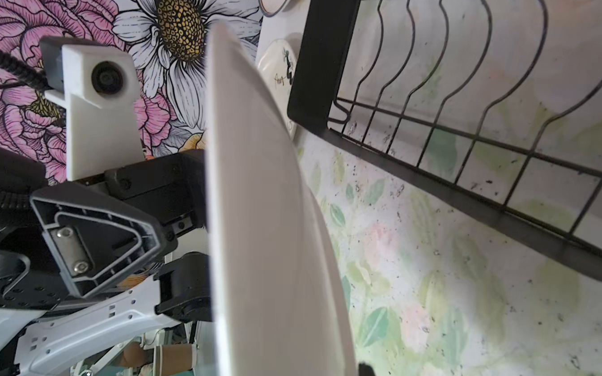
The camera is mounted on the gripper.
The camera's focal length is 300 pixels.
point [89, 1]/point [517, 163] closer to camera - Point [517, 163].
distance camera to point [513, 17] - 18.8 centimetres.
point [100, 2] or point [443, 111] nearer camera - Point [443, 111].
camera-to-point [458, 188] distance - 21.5 centimetres.
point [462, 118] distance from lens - 21.7 centimetres.
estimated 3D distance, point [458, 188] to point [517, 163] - 4.4 centimetres.
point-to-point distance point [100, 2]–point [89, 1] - 1.5 centimetres.
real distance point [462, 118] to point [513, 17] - 6.5 centimetres.
